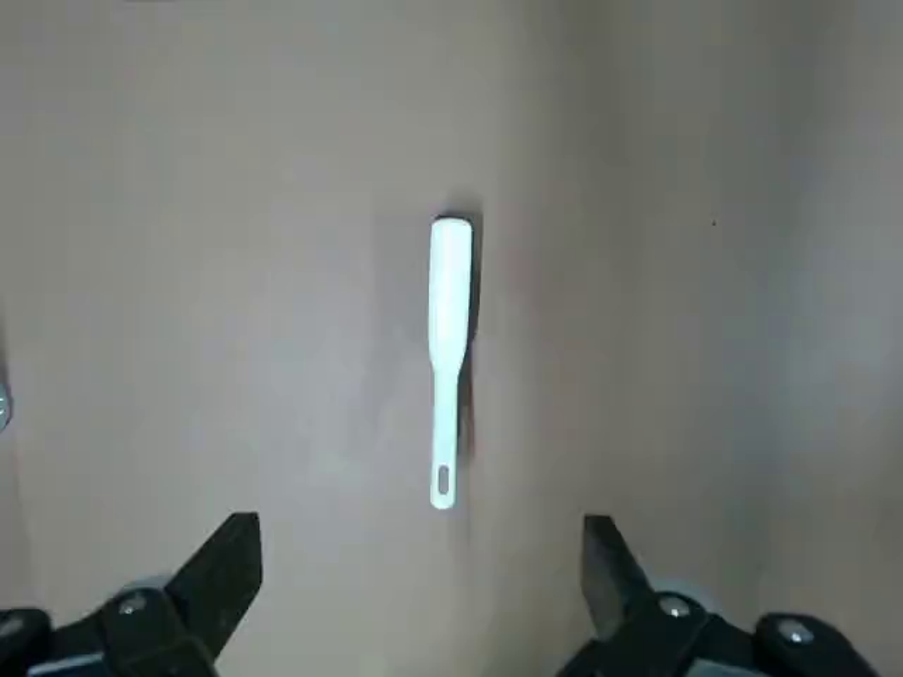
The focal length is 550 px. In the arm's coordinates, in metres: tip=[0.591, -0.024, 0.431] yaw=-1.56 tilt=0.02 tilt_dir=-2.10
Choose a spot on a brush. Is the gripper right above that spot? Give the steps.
Brush: at (447, 356)
Where the gripper would land: (444, 343)
Gap right in the picture ~ 0.004 m
Gap up in the picture ~ -0.012 m
Picture right, in the arm's axes = (cos(yaw), sin(yaw)) = (cos(-1.56), sin(-1.56)) = (0.011, -1.000)
Picture up, in the arm's axes = (-sin(yaw), cos(yaw)) = (1.000, 0.011)
Move = gap right * picture right + gap up * picture up = 0.004 * (0.011, -1.000) + (-0.012) * (1.000, 0.011) = (-0.012, -0.004) m
Target = tip + move = (0.591, -0.024) + (-0.012, -0.004) = (0.579, -0.028) m
Distance to move = sqrt((-0.012)**2 + (-0.004)**2) = 0.013 m
Lined up (within 0.02 m)? 0.013 < 0.02, so yes
